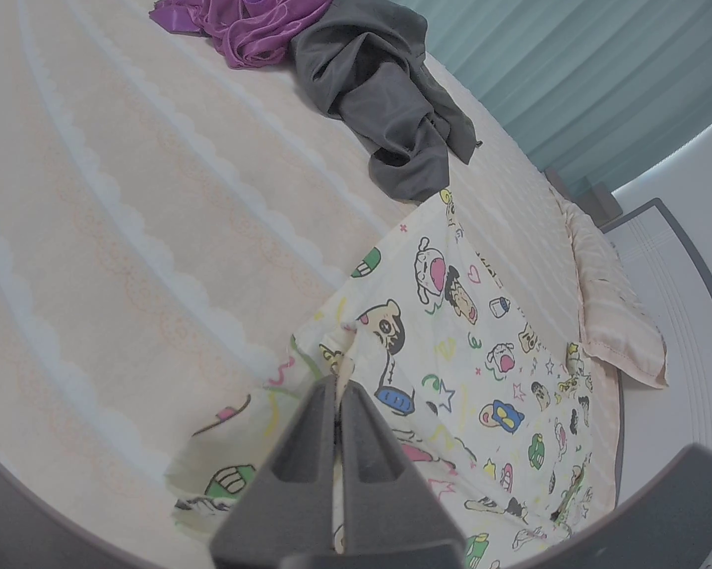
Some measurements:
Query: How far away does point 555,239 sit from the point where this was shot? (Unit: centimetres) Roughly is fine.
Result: 61
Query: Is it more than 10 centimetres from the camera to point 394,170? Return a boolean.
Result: True
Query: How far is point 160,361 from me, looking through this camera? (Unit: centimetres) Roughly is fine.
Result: 11
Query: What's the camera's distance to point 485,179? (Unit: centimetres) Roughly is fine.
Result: 45
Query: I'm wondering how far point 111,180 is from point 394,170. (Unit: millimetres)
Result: 230
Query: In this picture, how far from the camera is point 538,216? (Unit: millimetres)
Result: 585
